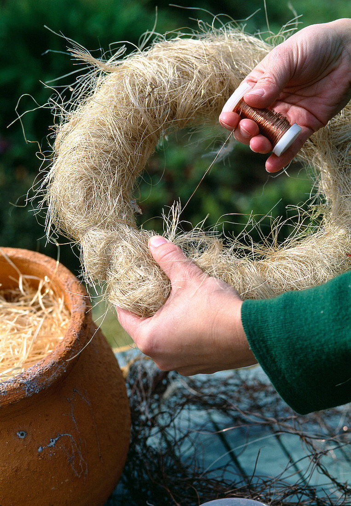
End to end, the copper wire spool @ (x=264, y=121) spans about 0.068 metres.
